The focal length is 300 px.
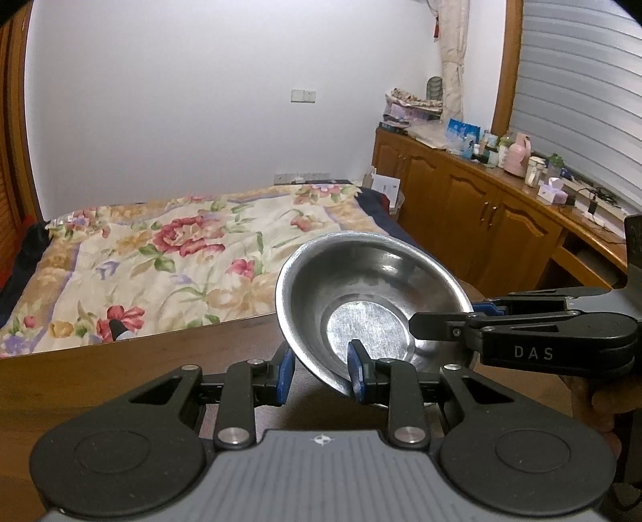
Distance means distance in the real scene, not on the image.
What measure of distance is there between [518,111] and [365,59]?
108.1cm

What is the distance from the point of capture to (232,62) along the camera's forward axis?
4.581 ft

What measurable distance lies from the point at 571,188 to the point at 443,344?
1.55m

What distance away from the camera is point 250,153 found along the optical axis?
1.82m

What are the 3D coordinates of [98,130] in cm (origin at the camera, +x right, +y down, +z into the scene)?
(-141.1, -91.7, 127.4)

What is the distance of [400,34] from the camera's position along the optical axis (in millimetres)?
1584

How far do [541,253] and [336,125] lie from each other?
1557mm

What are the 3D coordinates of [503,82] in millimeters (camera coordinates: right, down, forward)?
(1082, -1193, 1286)

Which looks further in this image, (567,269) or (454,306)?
(567,269)

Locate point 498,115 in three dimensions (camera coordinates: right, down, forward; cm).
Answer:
(106.0, -100.3, 141.1)

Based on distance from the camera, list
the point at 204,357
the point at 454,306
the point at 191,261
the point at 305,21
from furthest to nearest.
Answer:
the point at 305,21, the point at 191,261, the point at 204,357, the point at 454,306

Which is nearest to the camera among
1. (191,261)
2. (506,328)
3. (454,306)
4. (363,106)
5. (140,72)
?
(506,328)

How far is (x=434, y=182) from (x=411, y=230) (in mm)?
395

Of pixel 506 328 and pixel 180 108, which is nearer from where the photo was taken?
pixel 506 328

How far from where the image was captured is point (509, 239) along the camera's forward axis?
116.9 cm

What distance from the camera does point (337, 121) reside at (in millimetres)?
1889

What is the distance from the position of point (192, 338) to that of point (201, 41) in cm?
185.6

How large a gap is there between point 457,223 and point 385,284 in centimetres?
144.5

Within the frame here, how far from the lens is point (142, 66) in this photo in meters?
1.17

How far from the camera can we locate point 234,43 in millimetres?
1328

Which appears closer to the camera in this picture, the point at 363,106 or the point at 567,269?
the point at 567,269

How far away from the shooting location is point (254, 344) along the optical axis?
281 mm

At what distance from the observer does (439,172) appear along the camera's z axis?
152.9 centimetres
